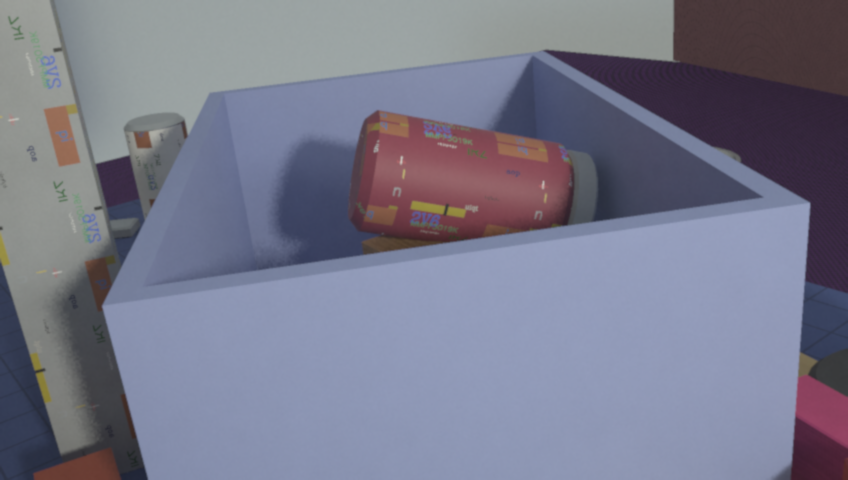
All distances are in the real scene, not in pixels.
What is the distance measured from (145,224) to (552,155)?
0.791 feet

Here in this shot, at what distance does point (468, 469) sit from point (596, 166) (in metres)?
0.256

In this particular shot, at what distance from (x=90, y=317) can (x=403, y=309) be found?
0.225 metres

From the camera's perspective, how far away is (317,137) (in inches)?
25.97

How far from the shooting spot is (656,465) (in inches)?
13.93

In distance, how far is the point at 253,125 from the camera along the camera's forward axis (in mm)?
650

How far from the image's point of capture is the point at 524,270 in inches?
12.35

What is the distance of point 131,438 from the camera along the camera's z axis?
48.8 cm

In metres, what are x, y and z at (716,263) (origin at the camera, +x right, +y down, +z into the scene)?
(0.111, 0.009, 0.324)

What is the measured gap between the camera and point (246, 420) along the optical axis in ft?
1.051

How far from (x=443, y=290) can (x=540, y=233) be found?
1.66 inches

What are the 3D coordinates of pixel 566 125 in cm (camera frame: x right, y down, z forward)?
(9.9, -7.9, 59.2)

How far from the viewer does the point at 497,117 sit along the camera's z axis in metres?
0.673

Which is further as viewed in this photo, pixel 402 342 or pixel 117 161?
pixel 117 161

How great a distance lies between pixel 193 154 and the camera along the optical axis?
0.479 metres

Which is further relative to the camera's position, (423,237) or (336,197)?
(336,197)

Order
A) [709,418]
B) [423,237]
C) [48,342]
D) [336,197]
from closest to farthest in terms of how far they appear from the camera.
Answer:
[709,418], [48,342], [423,237], [336,197]

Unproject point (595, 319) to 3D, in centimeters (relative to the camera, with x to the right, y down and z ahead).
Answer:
(6.5, 3.0, 32.5)

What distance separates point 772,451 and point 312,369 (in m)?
0.197

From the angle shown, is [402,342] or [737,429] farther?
[737,429]

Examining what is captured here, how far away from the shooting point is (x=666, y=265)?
1.053 feet

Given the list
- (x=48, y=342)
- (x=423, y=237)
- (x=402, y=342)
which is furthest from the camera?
(x=423, y=237)

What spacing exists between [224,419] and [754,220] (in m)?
0.212
